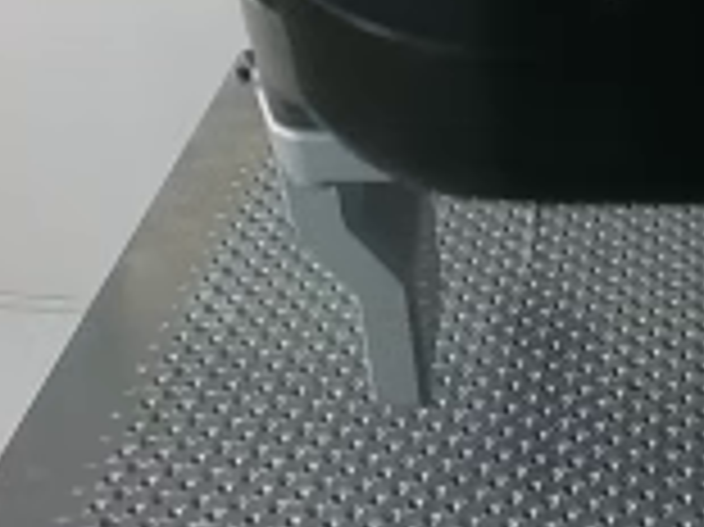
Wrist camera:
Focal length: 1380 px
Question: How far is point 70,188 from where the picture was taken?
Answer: Approx. 1.86 meters

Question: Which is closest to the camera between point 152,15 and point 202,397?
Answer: Point 202,397

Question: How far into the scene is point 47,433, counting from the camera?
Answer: Approx. 0.78 meters

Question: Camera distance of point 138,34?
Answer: Approx. 1.70 meters

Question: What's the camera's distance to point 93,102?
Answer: Approx. 1.77 meters

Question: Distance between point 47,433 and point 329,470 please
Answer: Approx. 0.16 meters

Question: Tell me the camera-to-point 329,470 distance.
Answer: Approx. 0.74 meters

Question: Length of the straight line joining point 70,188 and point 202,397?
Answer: Approx. 1.11 meters

